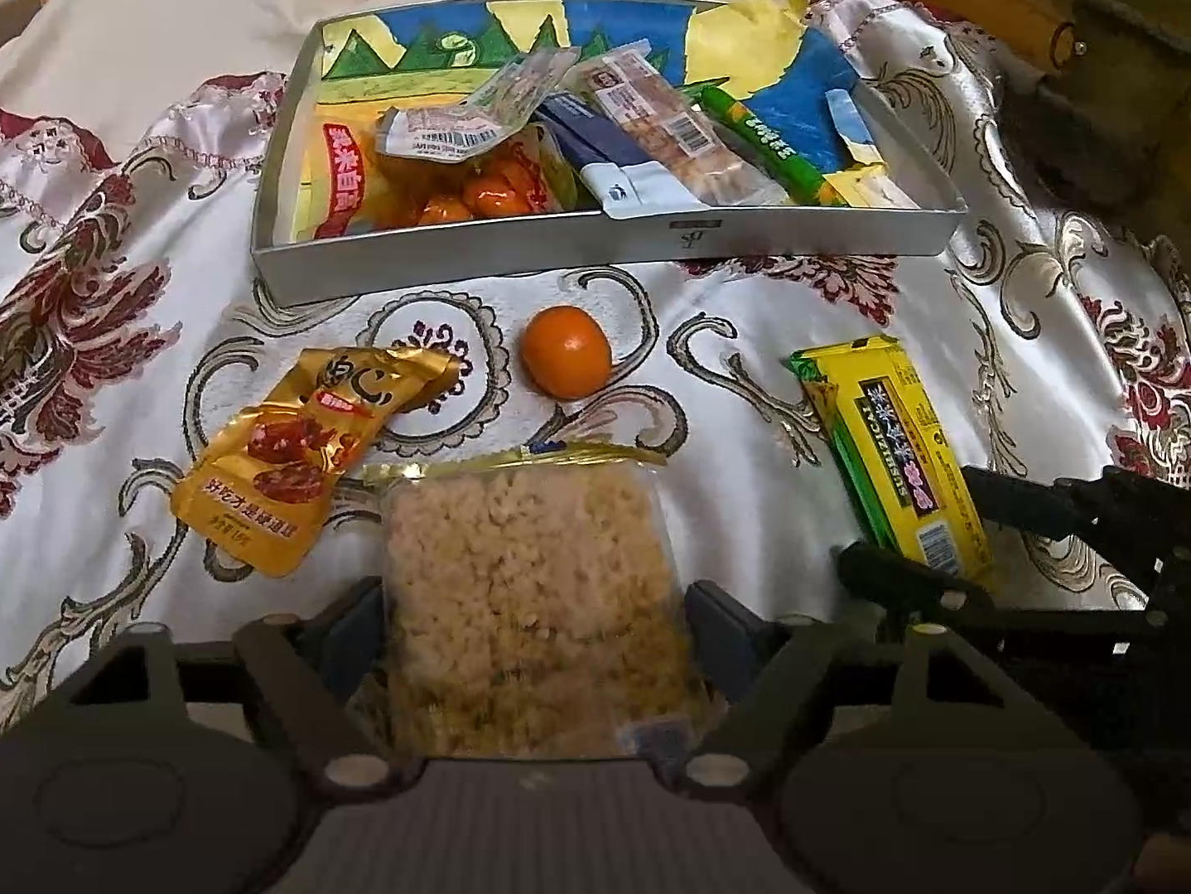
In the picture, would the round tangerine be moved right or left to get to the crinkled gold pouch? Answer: Left.
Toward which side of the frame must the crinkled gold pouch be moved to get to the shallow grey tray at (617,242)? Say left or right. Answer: Right.
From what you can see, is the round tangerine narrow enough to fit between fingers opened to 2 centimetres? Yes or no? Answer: No.
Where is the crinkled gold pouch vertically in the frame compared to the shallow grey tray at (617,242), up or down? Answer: Down.
